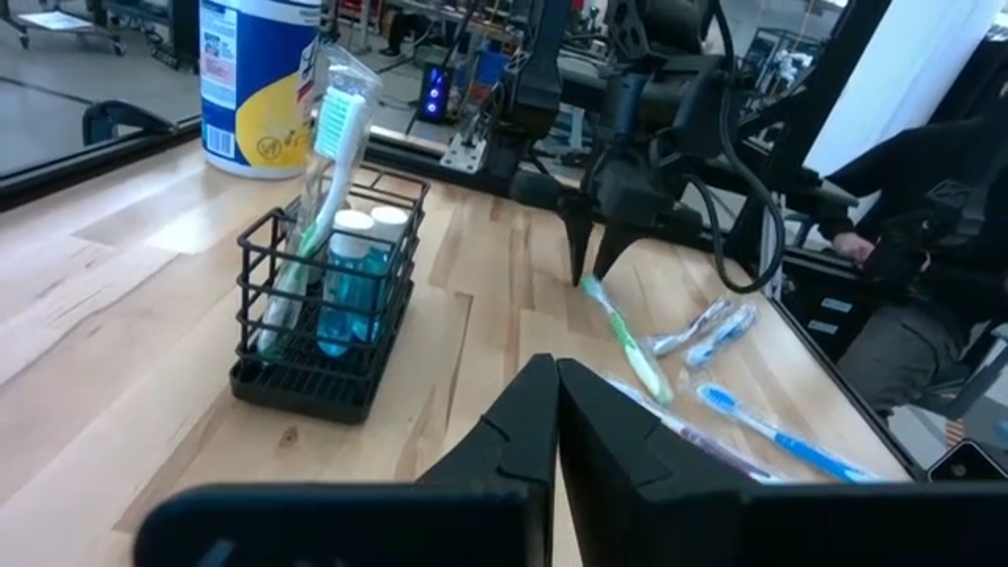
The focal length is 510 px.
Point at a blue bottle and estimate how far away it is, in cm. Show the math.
Pixel: (389, 218)
Opposite edges: (373, 340), (391, 206)
Size in the image = sqrt((391 - 373)^2 + (340 - 206)^2) = 135 px
Real size ≈ 8.4 cm
Depth = focal length * real size / size in the image = 510 * 8.4 / 135 = 31.7 cm
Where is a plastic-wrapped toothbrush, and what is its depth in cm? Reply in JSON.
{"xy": [659, 344], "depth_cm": 45.2}
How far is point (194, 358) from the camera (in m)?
0.303
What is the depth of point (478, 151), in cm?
72.1
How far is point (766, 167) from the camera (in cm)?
66.4
